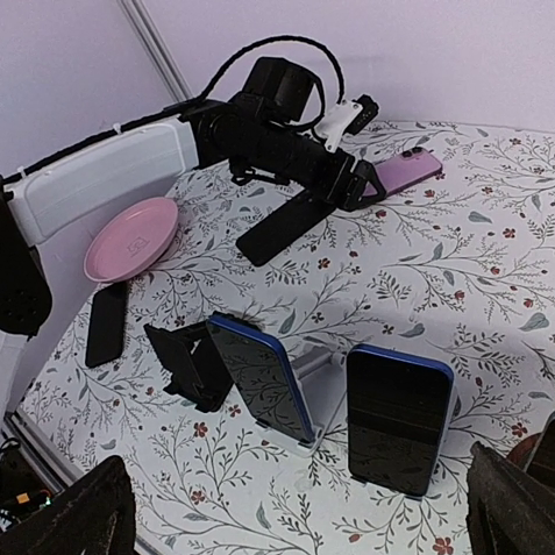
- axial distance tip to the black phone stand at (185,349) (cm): 24
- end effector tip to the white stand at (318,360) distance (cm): 28
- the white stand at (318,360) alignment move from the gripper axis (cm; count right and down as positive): (2, 14)
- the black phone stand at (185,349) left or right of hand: left
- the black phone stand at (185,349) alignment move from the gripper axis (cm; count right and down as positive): (-10, 13)
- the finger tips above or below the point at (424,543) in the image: above
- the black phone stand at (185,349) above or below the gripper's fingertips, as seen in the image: above
